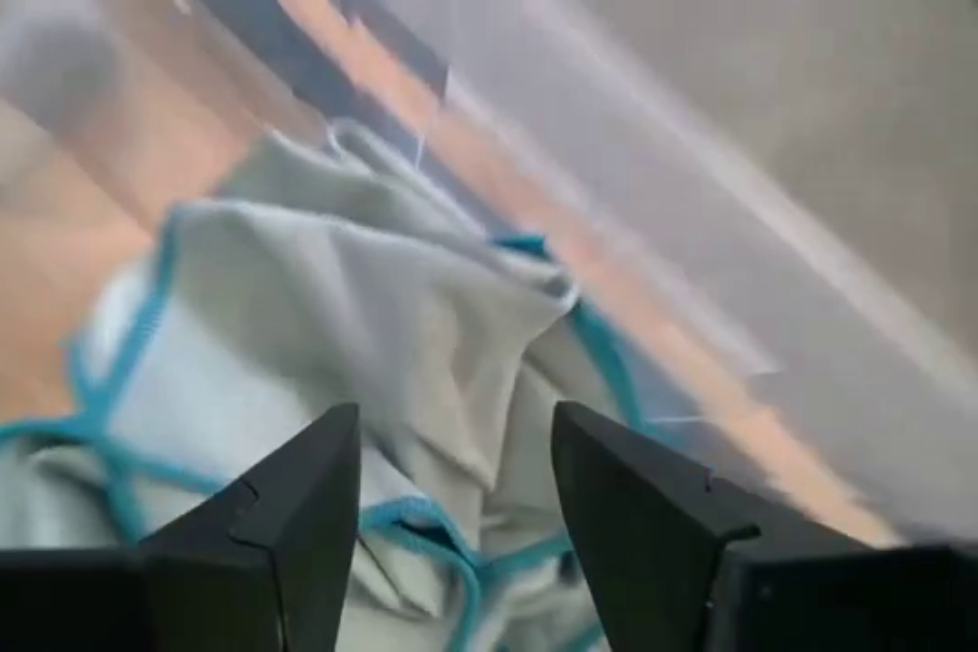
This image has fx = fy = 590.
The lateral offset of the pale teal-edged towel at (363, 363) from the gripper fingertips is 2 centimeters left.
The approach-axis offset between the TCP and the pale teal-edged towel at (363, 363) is 5 centimeters.
